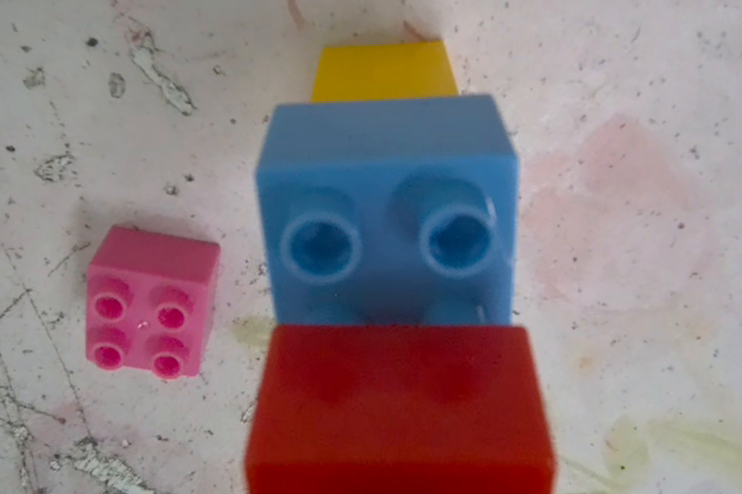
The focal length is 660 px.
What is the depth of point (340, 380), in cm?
7.3
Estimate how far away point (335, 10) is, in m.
0.165
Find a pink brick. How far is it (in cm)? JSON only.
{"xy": [152, 273], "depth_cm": 17.6}
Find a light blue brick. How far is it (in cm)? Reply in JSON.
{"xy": [382, 180], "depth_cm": 8.0}
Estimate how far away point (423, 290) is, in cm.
8.3
